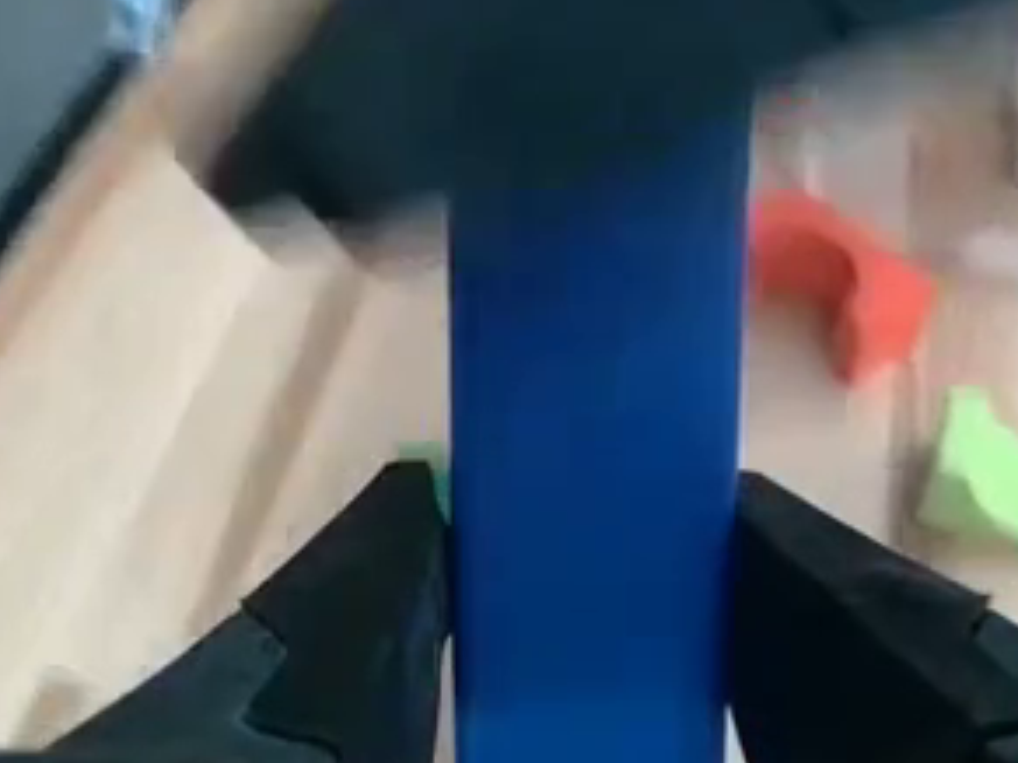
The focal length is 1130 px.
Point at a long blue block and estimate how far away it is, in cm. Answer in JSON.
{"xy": [589, 267], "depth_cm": 9.2}
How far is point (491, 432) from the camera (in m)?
0.10
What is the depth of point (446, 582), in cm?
9.7
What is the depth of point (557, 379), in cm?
9.4
